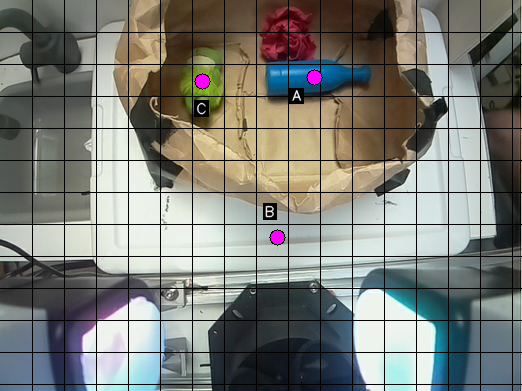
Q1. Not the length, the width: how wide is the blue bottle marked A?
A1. approximately 3.3 cm

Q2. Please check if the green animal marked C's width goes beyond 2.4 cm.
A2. yes

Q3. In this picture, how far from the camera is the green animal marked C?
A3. approximately 26.7 cm

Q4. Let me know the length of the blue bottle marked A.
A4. approximately 11.2 cm

